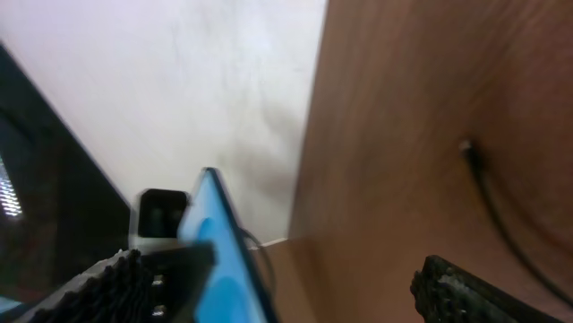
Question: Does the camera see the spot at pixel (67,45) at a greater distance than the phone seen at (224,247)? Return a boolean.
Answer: True

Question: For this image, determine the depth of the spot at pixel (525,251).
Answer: Looks like 20.4cm.

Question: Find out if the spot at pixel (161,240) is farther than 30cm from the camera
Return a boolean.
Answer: False

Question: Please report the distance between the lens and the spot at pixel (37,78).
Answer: It's about 35.0cm away.

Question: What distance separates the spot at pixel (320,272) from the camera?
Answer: 72.8cm or so.

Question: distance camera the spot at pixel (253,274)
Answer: It's about 15.3cm away.

